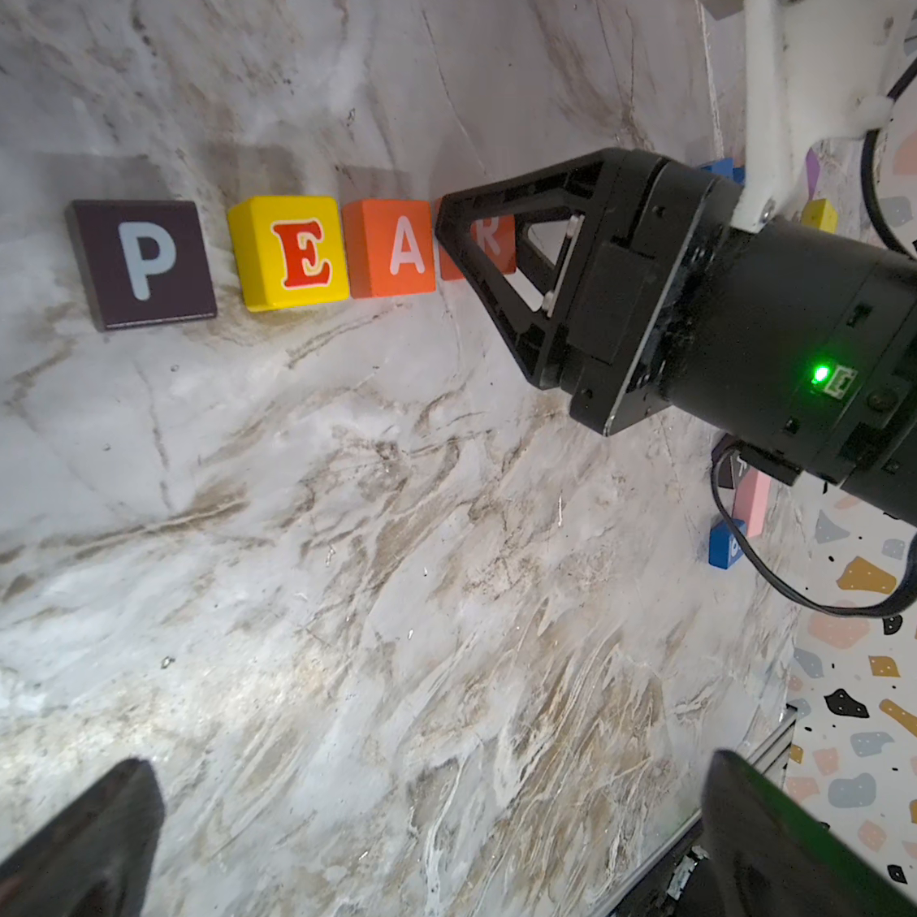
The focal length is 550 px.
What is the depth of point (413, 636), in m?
0.248
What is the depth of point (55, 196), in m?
0.140
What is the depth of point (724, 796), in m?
0.088
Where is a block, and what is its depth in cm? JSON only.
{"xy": [286, 232], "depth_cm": 16.0}
